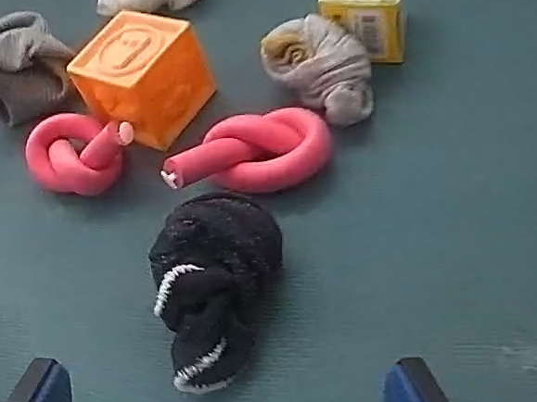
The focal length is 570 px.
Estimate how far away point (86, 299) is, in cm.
28.1
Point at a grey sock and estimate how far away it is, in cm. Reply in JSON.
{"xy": [18, 62], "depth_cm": 33.5}
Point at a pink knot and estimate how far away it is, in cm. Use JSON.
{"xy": [249, 154], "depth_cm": 28.5}
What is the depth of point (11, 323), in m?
0.286
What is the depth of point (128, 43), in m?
0.305
